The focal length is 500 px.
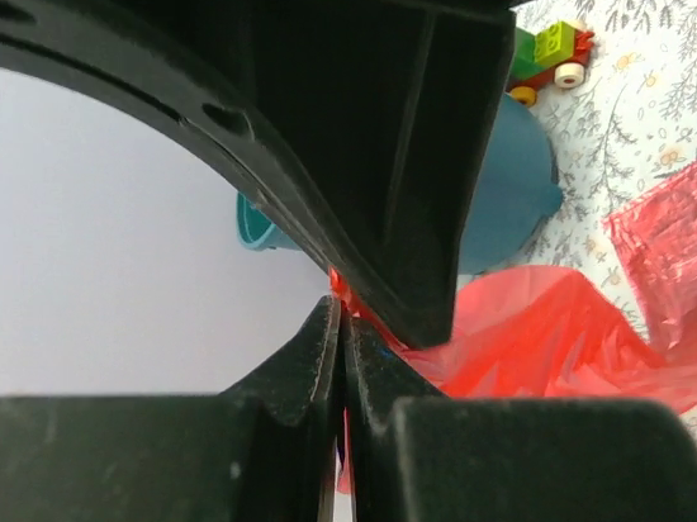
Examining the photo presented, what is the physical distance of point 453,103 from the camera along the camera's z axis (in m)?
0.111

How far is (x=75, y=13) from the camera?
0.063 metres

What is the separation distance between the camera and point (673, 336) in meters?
0.371

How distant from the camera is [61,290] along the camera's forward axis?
53.1cm

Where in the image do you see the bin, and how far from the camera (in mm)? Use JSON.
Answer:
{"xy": [516, 183], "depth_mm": 461}

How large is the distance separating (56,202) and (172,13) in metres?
0.550

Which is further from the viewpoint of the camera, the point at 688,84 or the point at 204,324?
the point at 204,324

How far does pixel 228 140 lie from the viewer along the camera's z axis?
3.67 inches

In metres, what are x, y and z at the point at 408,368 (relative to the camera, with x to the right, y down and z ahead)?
(0.011, 0.019, 0.091)

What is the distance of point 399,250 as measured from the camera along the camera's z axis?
116 mm

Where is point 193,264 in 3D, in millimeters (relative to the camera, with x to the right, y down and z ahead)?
(-184, 4, 590)

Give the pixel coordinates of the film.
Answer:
[560, 335]

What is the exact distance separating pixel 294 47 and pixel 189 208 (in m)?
0.537

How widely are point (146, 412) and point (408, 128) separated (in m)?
0.084

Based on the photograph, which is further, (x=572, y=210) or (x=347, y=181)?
(x=572, y=210)

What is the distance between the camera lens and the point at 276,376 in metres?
0.085

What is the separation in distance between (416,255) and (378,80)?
4.1cm

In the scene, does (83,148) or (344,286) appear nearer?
(344,286)

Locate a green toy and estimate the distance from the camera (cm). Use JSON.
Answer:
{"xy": [548, 55], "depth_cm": 48.4}

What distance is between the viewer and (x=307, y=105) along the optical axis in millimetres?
93
